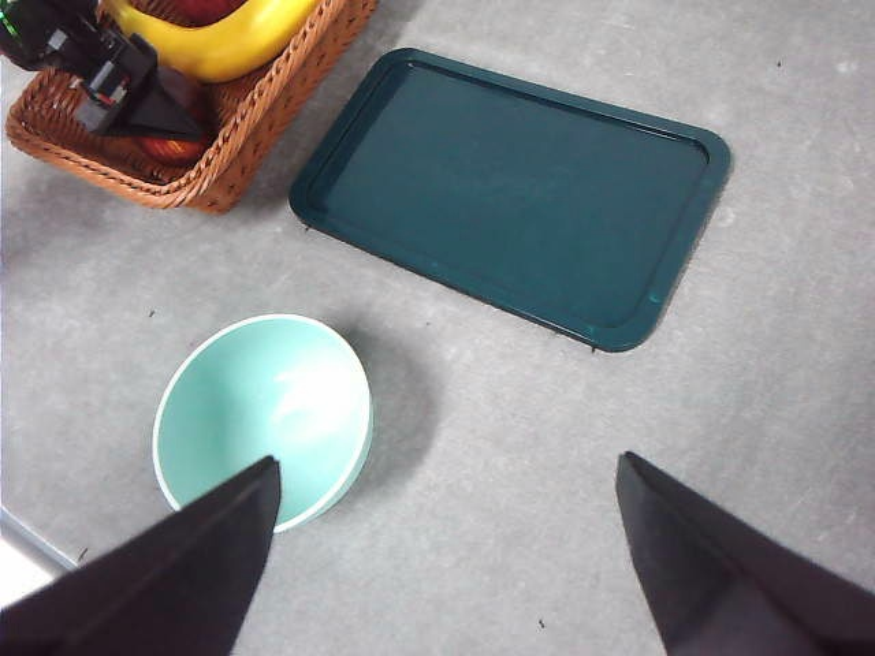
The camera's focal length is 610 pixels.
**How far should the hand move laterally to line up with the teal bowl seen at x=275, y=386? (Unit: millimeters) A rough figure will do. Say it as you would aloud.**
One hundred nine millimetres to the left

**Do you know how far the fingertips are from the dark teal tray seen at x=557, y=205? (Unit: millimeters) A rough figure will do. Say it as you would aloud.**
Three hundred six millimetres

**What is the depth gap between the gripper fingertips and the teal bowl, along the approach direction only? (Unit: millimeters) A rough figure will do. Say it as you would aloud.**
Two hundred forty-five millimetres

